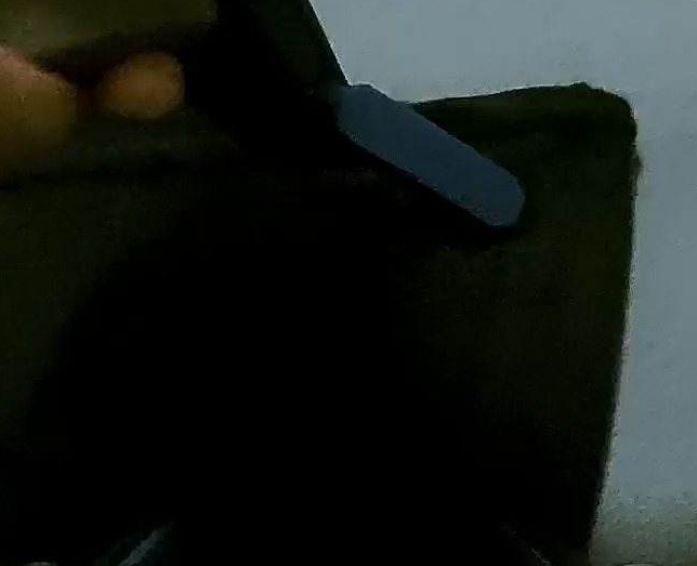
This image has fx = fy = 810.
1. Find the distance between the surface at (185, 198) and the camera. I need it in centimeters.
26.1 centimetres.
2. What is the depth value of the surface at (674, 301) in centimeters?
18.6 centimetres.
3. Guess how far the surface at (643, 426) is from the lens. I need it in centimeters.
17.0 centimetres.
